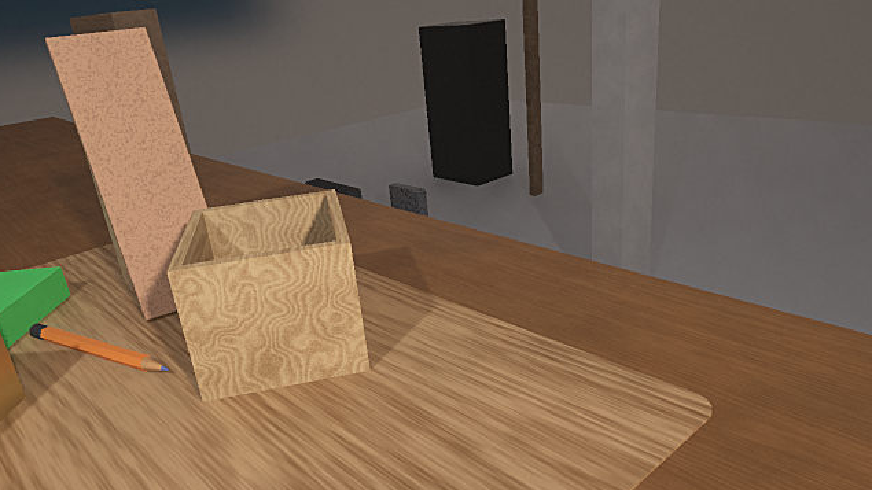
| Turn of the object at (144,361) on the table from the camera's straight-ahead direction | 57 degrees |
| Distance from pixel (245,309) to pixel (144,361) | 83 millimetres |
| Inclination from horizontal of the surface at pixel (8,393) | 90 degrees |
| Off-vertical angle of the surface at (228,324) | 0 degrees |
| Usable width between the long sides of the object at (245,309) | 71 millimetres |
